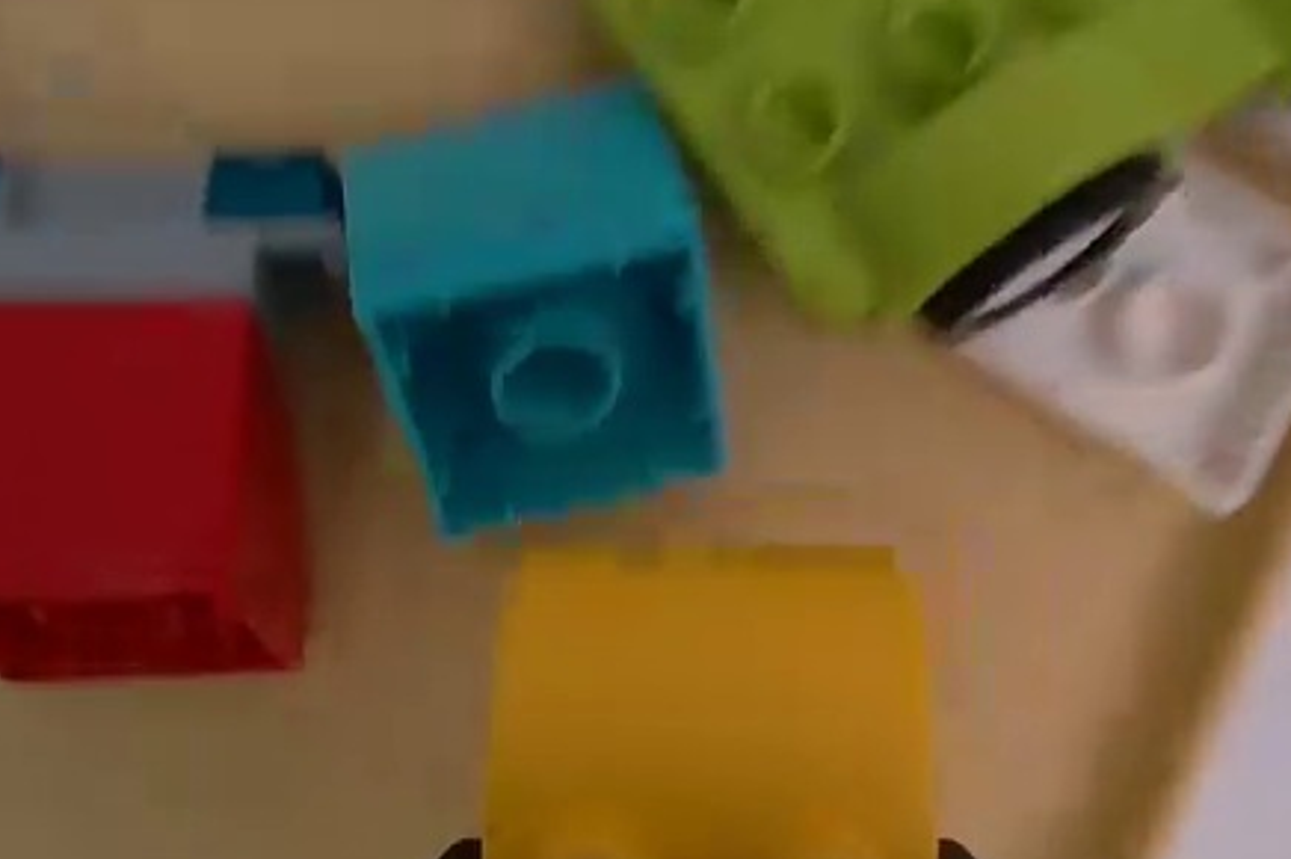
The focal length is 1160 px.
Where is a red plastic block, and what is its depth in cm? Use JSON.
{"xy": [87, 478], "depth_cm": 10.6}
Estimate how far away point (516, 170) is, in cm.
11.2
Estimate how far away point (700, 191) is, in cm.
13.4
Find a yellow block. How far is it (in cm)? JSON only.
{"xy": [712, 715], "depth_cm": 8.4}
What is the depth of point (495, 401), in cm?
11.2
